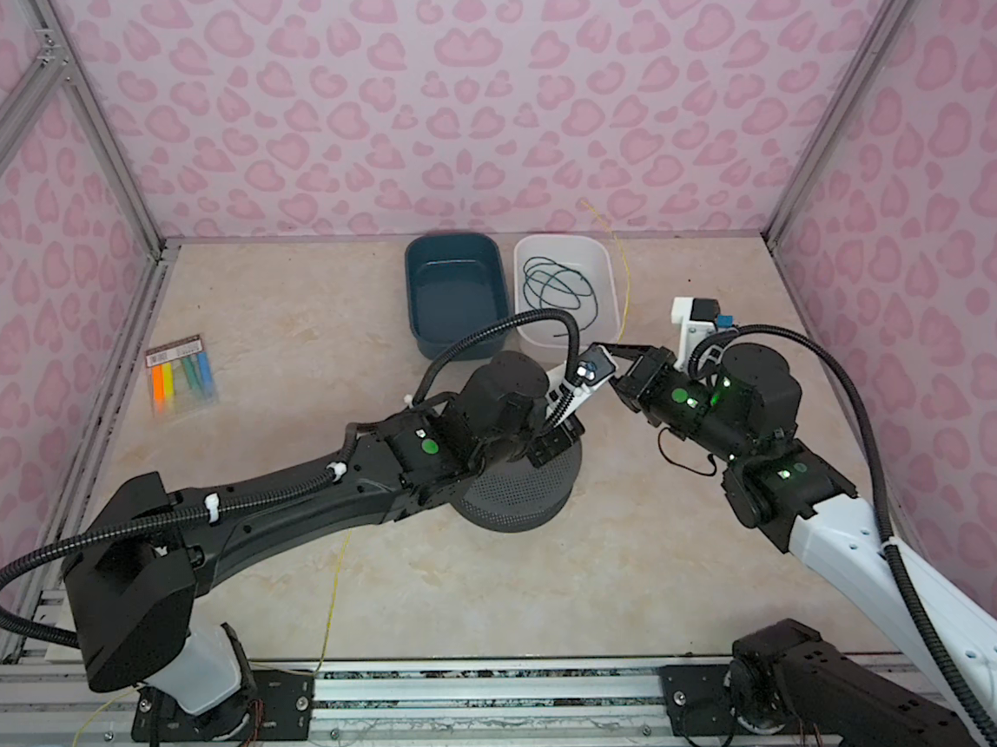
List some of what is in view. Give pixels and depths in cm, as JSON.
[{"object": "dark teal plastic tray", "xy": [459, 281], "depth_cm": 117.1}]
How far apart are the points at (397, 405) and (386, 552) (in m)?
0.222
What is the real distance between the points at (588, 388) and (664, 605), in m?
0.393
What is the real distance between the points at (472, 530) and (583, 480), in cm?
17.3
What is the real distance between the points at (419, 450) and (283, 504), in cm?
12.9
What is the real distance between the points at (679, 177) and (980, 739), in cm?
90.0
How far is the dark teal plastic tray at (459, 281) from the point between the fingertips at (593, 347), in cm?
43.4
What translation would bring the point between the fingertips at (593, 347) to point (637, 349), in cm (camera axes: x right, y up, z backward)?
3.8, 0.2, 4.7
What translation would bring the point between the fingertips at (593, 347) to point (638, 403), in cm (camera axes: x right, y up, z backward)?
2.3, -5.1, 9.6
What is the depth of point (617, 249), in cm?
121.6
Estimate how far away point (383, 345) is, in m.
1.082
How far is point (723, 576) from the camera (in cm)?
84.5
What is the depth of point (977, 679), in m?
0.426
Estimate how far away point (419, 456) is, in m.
0.555
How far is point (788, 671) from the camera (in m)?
0.623
